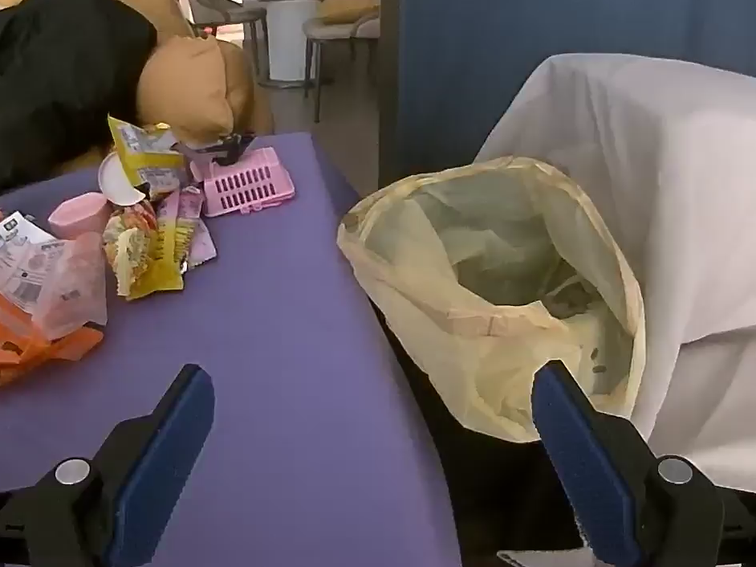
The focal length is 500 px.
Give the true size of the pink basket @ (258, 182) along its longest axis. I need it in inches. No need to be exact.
3 inches.

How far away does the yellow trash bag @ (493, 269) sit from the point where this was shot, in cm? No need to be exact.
41 centimetres.

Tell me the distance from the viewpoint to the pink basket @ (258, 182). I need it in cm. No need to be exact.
43 centimetres.

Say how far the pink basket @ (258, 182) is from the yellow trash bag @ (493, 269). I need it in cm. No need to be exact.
22 centimetres.

